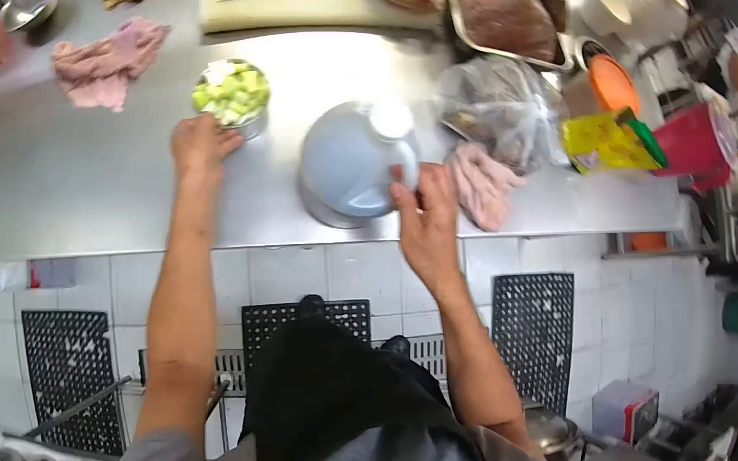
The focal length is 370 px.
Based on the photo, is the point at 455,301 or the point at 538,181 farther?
the point at 538,181

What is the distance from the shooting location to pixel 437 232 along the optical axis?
39.4 cm

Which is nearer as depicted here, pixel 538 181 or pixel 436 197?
pixel 436 197

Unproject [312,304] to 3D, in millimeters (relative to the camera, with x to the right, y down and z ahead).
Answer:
(-197, 263, 1286)

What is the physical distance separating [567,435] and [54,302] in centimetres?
188.4

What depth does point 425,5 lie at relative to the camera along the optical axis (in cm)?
57.7

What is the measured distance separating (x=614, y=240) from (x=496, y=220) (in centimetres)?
154.7

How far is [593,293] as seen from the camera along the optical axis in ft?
5.227

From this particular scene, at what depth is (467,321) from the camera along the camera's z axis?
40.9cm

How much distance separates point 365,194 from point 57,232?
0.911m

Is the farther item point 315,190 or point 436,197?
point 315,190

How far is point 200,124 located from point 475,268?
1.279 metres

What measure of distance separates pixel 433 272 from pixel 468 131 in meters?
0.311

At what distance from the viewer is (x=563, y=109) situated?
63.5cm

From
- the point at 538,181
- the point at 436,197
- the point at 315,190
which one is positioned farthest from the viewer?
the point at 538,181

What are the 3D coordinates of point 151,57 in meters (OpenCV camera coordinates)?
(-0.387, -0.336, 0.545)

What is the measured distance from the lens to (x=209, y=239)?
43.5 cm

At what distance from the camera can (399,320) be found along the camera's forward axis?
143.5cm

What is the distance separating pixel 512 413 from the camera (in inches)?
16.04

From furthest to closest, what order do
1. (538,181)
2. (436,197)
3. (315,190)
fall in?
1. (538,181)
2. (315,190)
3. (436,197)

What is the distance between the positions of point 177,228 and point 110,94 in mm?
357

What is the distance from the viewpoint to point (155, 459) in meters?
0.215

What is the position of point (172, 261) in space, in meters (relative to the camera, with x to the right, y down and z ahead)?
(-0.229, 0.035, 0.388)
